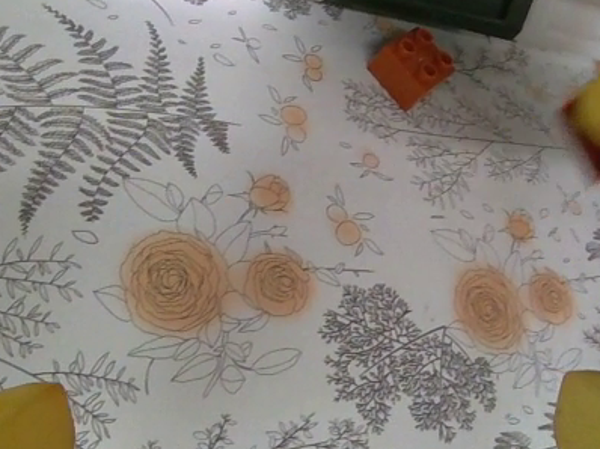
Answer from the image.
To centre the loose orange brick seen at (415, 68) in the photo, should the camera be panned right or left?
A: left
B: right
B

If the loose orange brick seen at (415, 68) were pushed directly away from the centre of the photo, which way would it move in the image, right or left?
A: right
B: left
A

